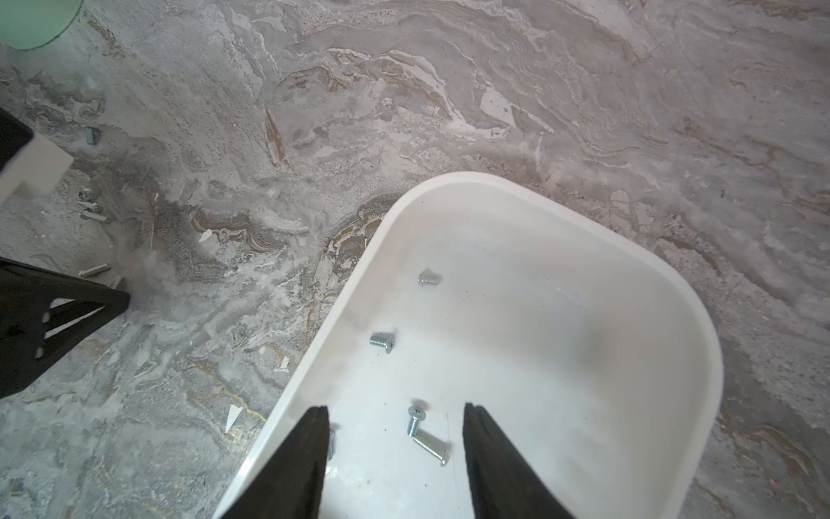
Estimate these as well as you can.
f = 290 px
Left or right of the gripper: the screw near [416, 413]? Right for the screw near [416, 413].
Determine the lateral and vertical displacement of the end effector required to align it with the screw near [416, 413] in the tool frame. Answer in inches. Move 0.4 in to the right and 3.3 in down.
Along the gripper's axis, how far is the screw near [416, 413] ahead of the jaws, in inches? The screw near [416, 413] is 2.5 in ahead.
